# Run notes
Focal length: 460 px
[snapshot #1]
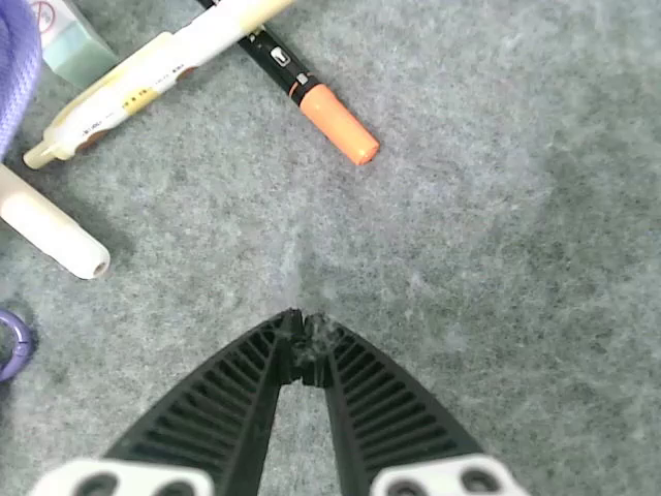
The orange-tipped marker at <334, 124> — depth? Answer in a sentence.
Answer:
The depth is 0.14 metres.
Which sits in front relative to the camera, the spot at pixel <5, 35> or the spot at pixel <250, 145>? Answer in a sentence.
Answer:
The spot at pixel <5, 35> is closest.
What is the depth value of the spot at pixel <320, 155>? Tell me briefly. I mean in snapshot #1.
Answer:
About 0.15 metres from the camera.
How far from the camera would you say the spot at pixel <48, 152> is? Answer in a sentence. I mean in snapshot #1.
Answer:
The camera is 0.14 metres from the spot at pixel <48, 152>.
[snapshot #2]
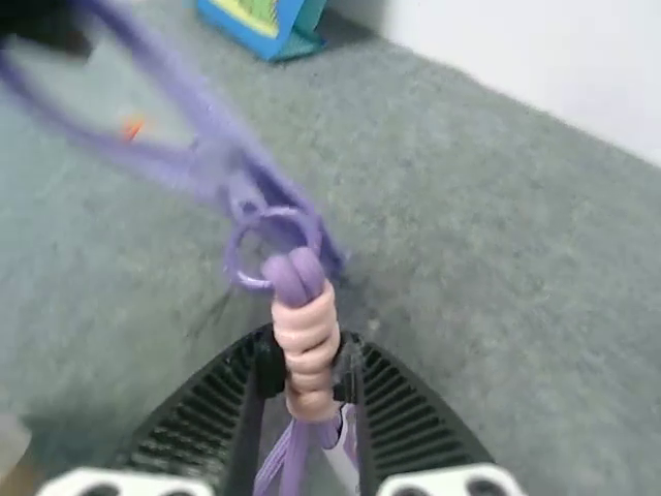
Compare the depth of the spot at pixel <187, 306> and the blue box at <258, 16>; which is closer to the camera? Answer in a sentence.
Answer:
That would be the spot at pixel <187, 306>.
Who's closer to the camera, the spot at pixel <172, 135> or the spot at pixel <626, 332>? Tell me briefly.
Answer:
The spot at pixel <626, 332>, it seems.
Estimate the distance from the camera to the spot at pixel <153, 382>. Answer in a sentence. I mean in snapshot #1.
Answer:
It's about 0.14 metres away.
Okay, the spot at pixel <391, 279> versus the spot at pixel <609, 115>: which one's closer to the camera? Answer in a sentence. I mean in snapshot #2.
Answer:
That's the spot at pixel <391, 279>.
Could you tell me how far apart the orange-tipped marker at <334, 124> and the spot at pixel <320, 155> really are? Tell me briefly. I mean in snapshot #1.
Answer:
Just about 0.01 metres.
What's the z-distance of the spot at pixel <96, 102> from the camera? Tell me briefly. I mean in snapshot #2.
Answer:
Estimated at 0.44 metres.
